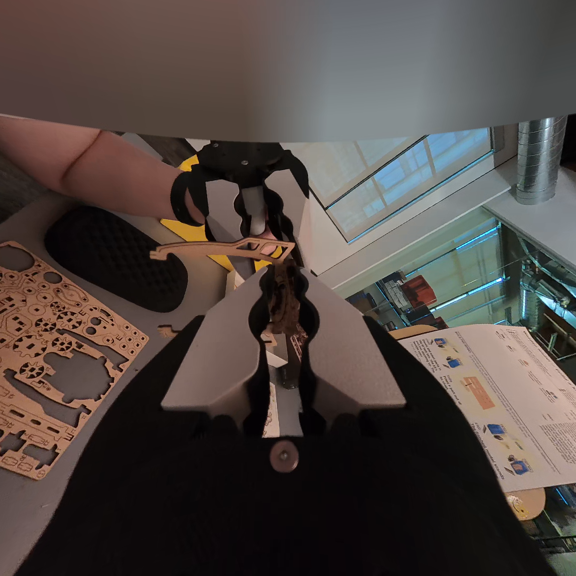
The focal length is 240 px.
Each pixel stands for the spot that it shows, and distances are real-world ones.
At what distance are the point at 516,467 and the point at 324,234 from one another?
129.67 inches

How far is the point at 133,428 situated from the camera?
0.059 metres

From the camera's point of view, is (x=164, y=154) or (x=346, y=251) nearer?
(x=164, y=154)

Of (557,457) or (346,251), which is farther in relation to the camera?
(346,251)

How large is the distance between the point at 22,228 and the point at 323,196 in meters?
3.203

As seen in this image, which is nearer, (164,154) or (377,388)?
(377,388)

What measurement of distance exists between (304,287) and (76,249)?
33.3cm

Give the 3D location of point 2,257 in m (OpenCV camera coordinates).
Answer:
(-0.298, -0.032, 0.252)

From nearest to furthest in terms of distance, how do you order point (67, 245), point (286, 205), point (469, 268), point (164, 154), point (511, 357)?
point (286, 205) < point (67, 245) < point (511, 357) < point (164, 154) < point (469, 268)

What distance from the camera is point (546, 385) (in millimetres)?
463

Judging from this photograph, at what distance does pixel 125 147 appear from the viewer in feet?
1.034

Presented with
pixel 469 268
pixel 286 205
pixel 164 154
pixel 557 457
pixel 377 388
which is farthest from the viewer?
pixel 469 268

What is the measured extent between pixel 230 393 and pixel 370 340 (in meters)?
0.048

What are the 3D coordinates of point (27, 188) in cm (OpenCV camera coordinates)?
(-98.1, -37.3, 90.9)

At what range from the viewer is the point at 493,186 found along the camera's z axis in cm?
298.6

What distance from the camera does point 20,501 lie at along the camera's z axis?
0.187 m

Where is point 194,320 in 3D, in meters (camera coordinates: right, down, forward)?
(-0.036, 0.013, 0.093)

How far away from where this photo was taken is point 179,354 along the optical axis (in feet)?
0.257

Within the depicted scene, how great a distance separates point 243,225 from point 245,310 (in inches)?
3.37

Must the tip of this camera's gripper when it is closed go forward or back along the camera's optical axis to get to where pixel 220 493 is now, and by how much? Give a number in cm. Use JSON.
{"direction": "back", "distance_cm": 10.8}

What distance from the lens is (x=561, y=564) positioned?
3.707 m

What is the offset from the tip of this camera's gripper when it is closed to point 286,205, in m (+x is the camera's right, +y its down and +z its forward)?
(0.000, -0.046, 0.020)

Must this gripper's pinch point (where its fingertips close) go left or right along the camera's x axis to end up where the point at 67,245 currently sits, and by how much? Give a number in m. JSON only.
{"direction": "left", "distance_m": 0.268}

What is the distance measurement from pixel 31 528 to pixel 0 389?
0.111 metres

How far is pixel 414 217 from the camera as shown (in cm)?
348.1

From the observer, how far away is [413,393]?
2.62 inches

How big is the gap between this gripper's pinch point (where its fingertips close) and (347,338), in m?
0.079
